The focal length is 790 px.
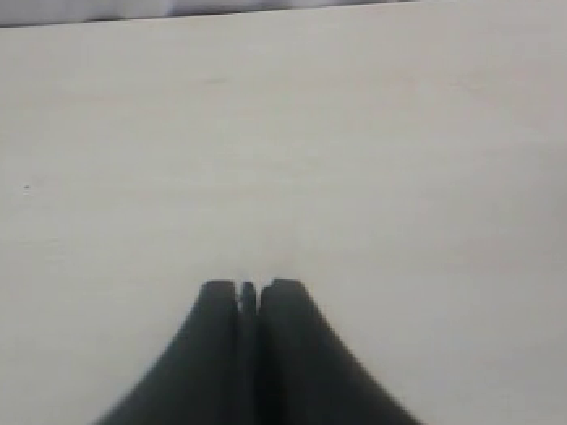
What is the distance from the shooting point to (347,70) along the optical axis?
1.929 feet

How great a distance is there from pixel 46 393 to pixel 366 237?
0.181m

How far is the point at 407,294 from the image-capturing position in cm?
39.9

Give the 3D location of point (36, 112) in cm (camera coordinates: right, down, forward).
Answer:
(-17.2, -6.9, 54.8)

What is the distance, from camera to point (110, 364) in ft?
1.205

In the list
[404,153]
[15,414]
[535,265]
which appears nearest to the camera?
[15,414]

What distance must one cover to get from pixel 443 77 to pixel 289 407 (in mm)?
522

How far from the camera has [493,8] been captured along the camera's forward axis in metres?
0.672

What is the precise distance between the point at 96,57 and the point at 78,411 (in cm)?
34.3

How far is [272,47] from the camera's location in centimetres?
62.4

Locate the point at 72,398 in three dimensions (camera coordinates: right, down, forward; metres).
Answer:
(-0.092, 0.081, 0.353)

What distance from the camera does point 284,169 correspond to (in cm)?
48.6

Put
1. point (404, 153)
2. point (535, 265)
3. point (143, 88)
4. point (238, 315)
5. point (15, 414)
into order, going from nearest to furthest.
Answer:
1. point (238, 315)
2. point (15, 414)
3. point (535, 265)
4. point (404, 153)
5. point (143, 88)

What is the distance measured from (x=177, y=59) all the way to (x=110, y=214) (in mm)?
196

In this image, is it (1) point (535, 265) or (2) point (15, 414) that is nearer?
(2) point (15, 414)

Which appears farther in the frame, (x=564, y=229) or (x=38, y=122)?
(x=38, y=122)

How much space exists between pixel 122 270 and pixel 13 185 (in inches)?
4.38

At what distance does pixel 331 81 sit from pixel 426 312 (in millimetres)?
237

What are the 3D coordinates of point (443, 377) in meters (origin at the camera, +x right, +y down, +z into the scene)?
(0.070, 0.072, 0.357)

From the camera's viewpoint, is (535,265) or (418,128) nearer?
(535,265)

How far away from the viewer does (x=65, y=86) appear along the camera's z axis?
57.8 cm

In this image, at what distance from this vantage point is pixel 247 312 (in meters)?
0.106

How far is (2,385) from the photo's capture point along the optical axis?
1.179ft
